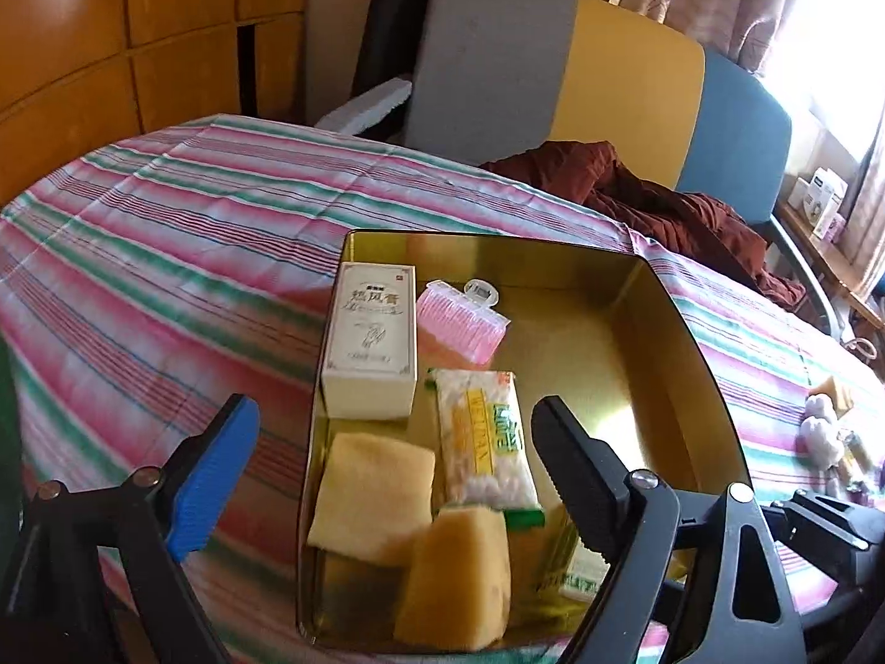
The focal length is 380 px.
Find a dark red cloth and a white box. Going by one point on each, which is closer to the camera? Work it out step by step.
Dark red cloth: at (645, 204), depth ~ 52.9 cm
White box: at (375, 338), depth ~ 21.8 cm
Depths: 21.8 < 52.9
Closer: white box
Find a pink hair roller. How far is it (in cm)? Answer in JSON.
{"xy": [462, 319], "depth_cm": 26.2}
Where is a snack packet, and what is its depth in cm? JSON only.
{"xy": [484, 438], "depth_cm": 20.3}
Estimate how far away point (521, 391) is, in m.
0.26
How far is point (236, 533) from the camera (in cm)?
17.0
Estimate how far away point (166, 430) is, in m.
0.21
